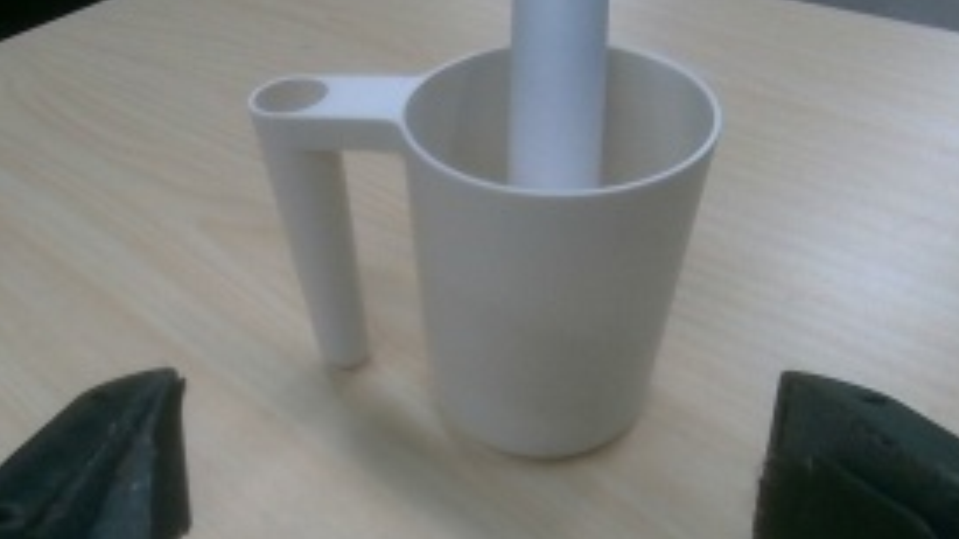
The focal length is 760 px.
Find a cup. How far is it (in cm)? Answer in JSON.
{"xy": [547, 264], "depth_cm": 17.0}
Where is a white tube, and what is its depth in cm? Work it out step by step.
Pixel: (558, 15)
Edge pixels: (511, 61), (602, 64)
Apparent size = sqrt((602 - 511)**2 + (64 - 61)**2) = 91 px
Actual size ~ 2.2 cm
Depth = focal length * actual size / apparent size = 760 * 2.2 / 91 = 18.4 cm
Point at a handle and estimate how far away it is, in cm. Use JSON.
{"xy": [323, 117], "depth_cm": 18.4}
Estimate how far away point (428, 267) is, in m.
0.195
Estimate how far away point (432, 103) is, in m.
0.200
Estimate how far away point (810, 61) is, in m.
0.391
